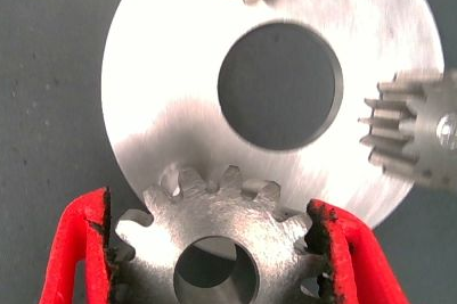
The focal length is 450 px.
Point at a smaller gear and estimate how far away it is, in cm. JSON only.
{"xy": [438, 128], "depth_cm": 15.3}
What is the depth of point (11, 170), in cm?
17.1
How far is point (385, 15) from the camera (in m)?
0.18
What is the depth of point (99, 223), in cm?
8.0
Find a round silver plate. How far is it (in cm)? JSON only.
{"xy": [174, 29], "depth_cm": 17.0}
